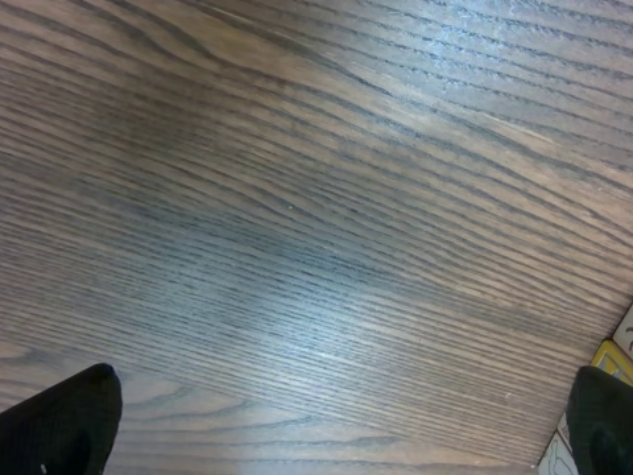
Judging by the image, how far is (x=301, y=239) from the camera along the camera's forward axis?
0.582 feet

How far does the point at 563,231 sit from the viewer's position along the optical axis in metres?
0.174

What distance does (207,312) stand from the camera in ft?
0.634

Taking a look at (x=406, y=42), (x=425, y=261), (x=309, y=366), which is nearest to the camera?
(x=406, y=42)

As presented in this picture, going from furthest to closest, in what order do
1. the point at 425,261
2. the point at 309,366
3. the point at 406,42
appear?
the point at 309,366
the point at 425,261
the point at 406,42

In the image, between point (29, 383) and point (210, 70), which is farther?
point (29, 383)

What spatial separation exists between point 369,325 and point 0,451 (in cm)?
14.9

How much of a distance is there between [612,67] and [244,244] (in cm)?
15.3

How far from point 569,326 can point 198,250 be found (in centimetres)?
17.2

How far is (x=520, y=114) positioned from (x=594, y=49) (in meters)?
0.032

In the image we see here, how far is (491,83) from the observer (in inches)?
5.93

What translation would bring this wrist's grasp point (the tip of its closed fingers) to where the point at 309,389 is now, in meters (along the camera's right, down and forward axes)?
(-0.007, 0.041, 0.116)

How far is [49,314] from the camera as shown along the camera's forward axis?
0.195 meters

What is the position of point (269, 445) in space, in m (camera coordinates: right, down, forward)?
(-0.025, 0.110, 0.228)

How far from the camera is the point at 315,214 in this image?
173 millimetres

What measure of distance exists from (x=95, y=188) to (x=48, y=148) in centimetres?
2.1

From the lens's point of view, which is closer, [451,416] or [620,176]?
[620,176]

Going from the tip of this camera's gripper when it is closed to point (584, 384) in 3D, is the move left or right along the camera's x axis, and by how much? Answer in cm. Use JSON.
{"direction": "right", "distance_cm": 4.9}

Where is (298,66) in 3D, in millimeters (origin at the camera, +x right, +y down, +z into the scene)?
(-6, -60, 150)

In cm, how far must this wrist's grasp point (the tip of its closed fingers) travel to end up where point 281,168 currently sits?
9.4

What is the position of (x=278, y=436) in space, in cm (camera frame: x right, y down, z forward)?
(-1.9, 10.4, 22.4)

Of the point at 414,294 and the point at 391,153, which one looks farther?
the point at 414,294

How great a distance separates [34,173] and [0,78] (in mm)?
34

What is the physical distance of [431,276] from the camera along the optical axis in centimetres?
18.4

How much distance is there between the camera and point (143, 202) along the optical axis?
0.172 m

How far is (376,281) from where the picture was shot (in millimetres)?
185

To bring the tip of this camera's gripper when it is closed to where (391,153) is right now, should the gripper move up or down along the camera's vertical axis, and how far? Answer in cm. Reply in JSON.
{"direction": "up", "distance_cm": 6.6}
